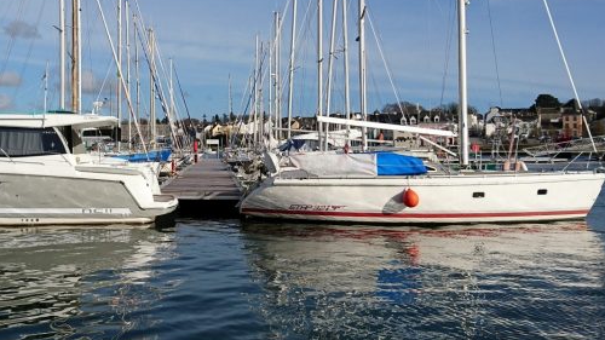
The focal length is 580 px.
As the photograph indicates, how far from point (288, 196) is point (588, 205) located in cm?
902

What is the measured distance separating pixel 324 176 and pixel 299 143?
988cm

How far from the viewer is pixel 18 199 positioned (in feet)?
48.2

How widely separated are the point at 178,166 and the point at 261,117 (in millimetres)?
13933

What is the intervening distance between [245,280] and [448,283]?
348cm

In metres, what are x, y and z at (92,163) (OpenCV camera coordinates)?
(-6.23, -0.16, 16.35)

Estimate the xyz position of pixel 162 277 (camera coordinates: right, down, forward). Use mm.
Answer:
(-2537, 1942, 10237)

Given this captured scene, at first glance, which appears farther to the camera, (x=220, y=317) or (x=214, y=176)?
(x=214, y=176)

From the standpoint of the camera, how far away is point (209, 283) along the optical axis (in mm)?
9984

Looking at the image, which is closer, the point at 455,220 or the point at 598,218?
the point at 455,220

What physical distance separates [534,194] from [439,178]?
9.53 ft

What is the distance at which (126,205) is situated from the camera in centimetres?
1583

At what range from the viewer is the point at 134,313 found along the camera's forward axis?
25.7 ft

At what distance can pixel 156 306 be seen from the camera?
8.28 m

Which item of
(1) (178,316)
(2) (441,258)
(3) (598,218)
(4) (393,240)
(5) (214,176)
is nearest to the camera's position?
(1) (178,316)

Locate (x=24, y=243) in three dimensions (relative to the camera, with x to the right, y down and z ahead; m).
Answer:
(-6.53, 1.76, 12.84)

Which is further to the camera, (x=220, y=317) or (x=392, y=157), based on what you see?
(x=392, y=157)

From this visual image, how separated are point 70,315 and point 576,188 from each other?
1562cm

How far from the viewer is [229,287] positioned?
9744mm

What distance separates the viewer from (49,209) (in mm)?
15096

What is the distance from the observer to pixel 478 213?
57.9 feet

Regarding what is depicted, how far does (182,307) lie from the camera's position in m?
8.32

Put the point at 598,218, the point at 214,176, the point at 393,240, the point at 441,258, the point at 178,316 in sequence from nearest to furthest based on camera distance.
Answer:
1. the point at 178,316
2. the point at 441,258
3. the point at 393,240
4. the point at 598,218
5. the point at 214,176
